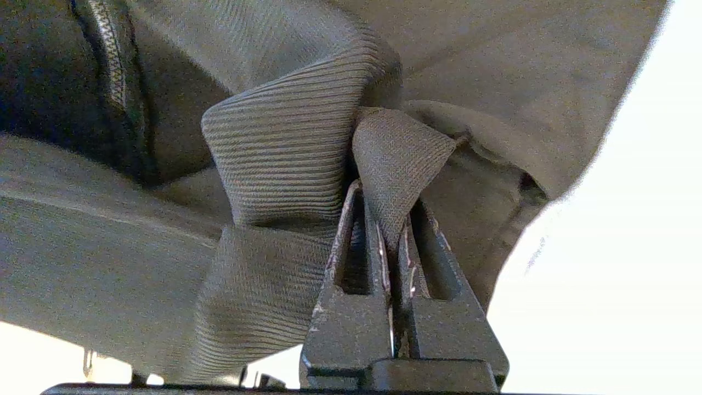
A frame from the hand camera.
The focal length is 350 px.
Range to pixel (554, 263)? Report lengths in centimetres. About 25.8 centimetres.
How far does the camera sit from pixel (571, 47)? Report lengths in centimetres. About 21.0 centimetres.
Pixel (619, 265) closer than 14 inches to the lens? Yes.
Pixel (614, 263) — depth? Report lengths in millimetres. About 252 millimetres.
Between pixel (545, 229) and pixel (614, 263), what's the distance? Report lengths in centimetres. About 5.5 centimetres.
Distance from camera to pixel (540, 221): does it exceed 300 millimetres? No.
